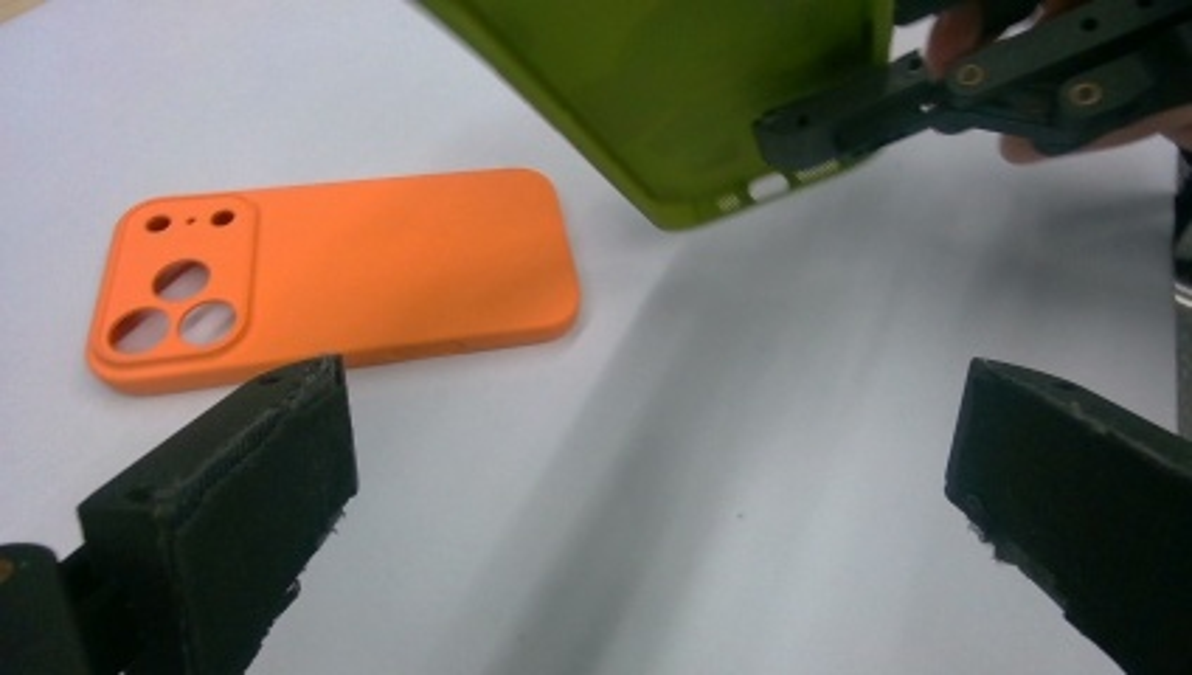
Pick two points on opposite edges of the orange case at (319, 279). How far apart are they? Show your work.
Actual size: about 15.2 cm
Endpoints: (96, 302), (572, 254)
Size in the image = sqrt((572 - 96)^2 + (302 - 254)^2) = 478 px
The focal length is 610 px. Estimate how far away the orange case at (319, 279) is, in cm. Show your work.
Distance from the camera = focal length * actual size / size in the image = 610 * 15.2 / 478 = 19.4 cm
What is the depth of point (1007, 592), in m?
0.186
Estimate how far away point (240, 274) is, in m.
0.199
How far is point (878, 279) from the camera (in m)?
0.245
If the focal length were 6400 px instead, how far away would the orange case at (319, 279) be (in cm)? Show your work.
Distance from the camera = focal length * actual size / size in the image = 6400 * 15.2 / 478 = 203.5 cm
